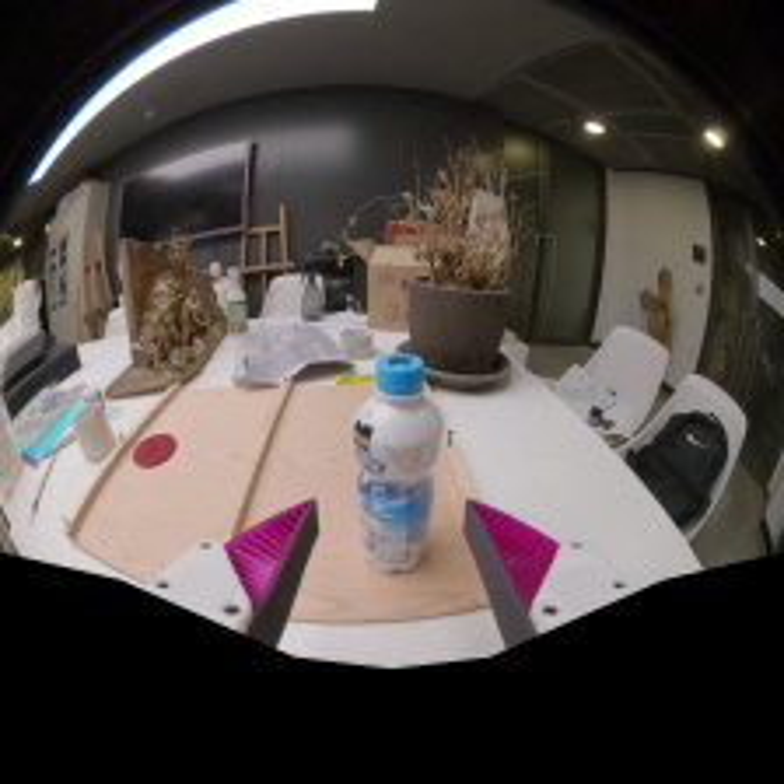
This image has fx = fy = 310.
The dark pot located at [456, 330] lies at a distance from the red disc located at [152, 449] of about 60 centimetres.
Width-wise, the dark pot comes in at 19 centimetres.
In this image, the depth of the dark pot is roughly 58 centimetres.
